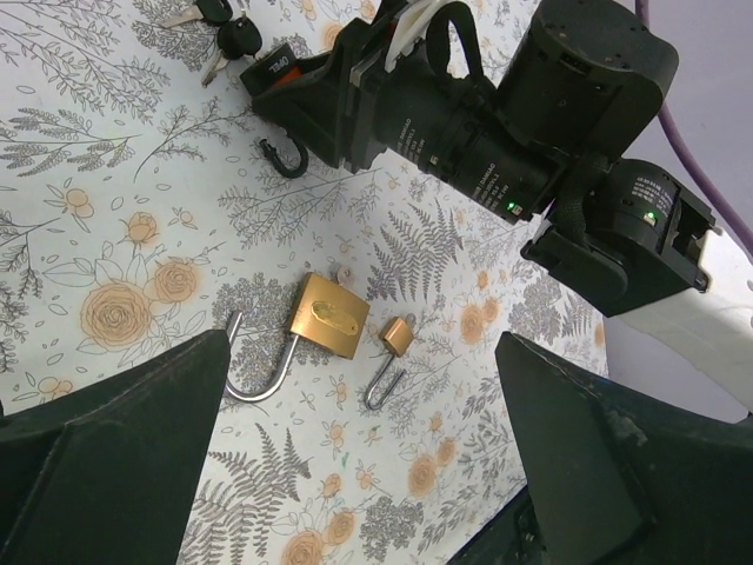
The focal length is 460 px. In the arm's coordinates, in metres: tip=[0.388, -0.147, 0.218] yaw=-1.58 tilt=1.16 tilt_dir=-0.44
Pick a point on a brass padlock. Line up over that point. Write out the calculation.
Brass padlock: pixel (331, 314)
Where the gripper would land: (151, 336)
Offset right in the picture ≈ 0.130 m
Offset up in the picture ≈ 0.017 m
Picture right, in the arm's axes = (cos(yaw), sin(yaw)) = (cos(-1.58), sin(-1.58)) = (-0.009, -1.000)
Picture up, in the arm's axes = (-sin(yaw), cos(yaw)) = (1.000, -0.009)
Move = offset right × picture right + offset up × picture up = 0.130 × (-0.009, -1.000) + 0.017 × (1.000, -0.009) = (0.016, -0.130) m
New position = tip + move = (0.388, -0.147) + (0.016, -0.130) = (0.404, -0.277) m
Distance to move = √(0.016² + (-0.130)²) = 0.131 m
Already lined up (within 0.02 m)? 0.131 ≥ 0.02, so no
